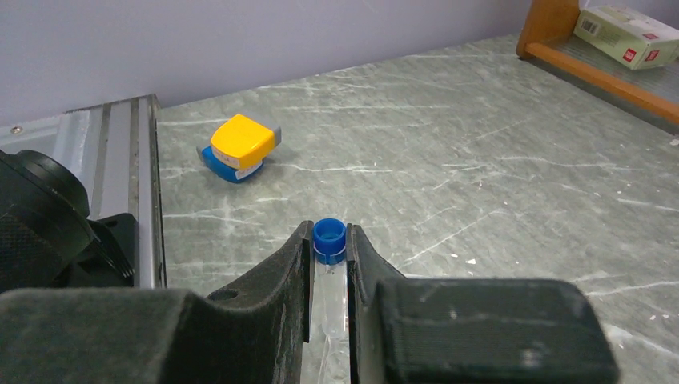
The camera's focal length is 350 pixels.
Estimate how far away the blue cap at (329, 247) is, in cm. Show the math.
Real size ≈ 1.8 cm
Opposite edges: (329, 218), (329, 264)
Apparent size = 264 - 218 = 46 px
Depth = focal length * real size / apparent size = 350 * 1.8 / 46 = 13.7 cm
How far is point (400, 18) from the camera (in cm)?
46.3
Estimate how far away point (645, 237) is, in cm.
27.0
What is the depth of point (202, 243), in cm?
27.0
